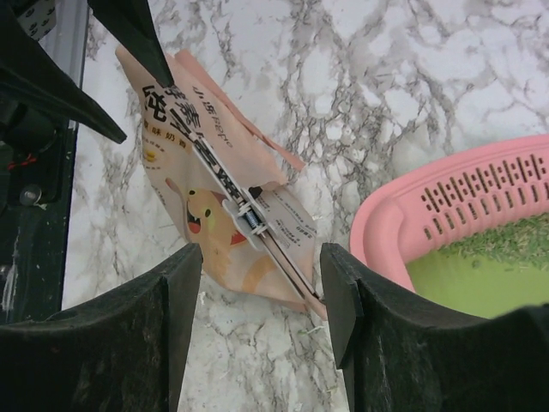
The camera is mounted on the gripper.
Relative to the fingertips, is the litter box located at (456, 231) or the marble located at (376, 87) nearer?
Answer:
litter box
